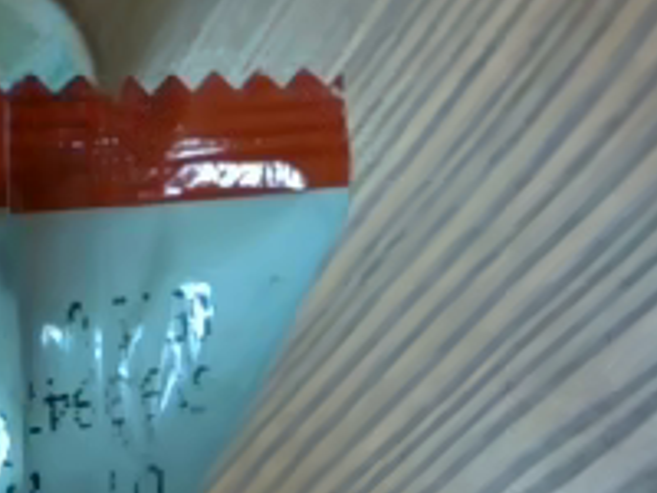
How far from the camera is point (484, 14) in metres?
0.276

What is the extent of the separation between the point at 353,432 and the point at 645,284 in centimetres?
10.7

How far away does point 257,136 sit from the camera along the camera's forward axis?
2.74 inches

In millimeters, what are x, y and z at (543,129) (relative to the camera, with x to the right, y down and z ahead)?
(53, -31, 290)

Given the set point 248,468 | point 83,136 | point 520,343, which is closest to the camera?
point 83,136

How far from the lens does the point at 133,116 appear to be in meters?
0.067

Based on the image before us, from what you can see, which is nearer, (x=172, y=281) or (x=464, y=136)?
(x=172, y=281)

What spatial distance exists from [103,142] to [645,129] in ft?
0.776

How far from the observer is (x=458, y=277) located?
0.322 metres

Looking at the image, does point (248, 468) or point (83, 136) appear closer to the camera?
point (83, 136)

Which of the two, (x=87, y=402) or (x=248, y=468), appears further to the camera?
(x=248, y=468)

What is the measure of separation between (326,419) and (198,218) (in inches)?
11.91

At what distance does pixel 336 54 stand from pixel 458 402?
4.66 inches

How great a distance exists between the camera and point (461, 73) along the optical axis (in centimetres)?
28.6

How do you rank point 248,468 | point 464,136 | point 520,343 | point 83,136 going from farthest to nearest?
1. point 248,468
2. point 520,343
3. point 464,136
4. point 83,136

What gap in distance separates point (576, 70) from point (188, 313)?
0.224 metres

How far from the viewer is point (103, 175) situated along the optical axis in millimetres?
66

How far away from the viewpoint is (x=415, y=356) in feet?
1.121

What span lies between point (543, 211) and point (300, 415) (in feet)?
0.374

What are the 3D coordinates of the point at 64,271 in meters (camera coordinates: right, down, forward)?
(-0.017, 0.002, 0.067)

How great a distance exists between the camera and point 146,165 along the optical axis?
6.7 cm

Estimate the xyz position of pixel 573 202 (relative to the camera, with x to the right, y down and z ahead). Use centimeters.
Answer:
(6.1, -1.3, 30.0)

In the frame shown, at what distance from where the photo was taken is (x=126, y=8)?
298mm
